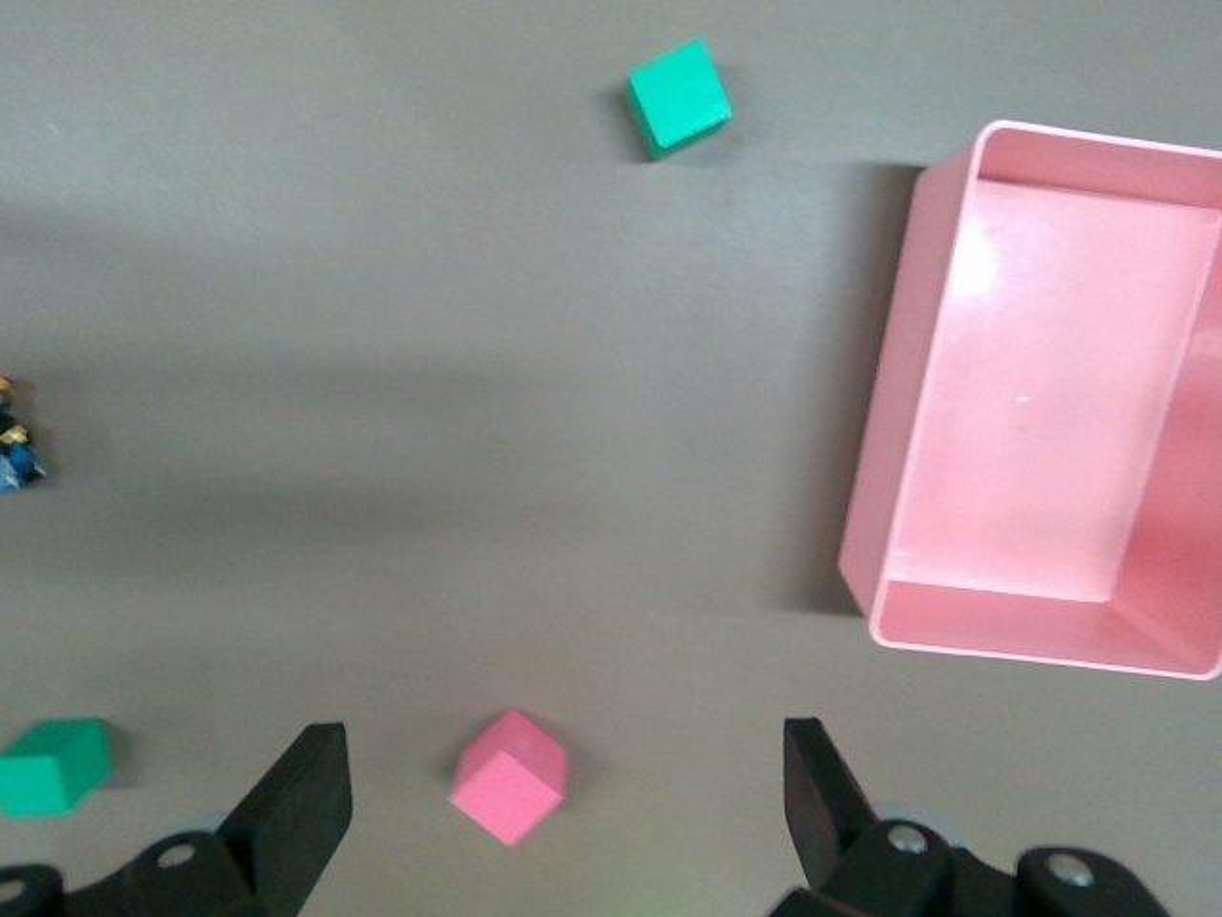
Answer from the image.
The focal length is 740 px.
Planning a pinch grasp on the green cube located at 676,96: how wide is it? (in inches) 2.1
Give the depth of the green cube located at 676,96 relative to the camera. (in inches) 17.6
How far is it from the green cube located at 676,96 over to the pink plastic bin located at 1037,507? (in inches) 15.8
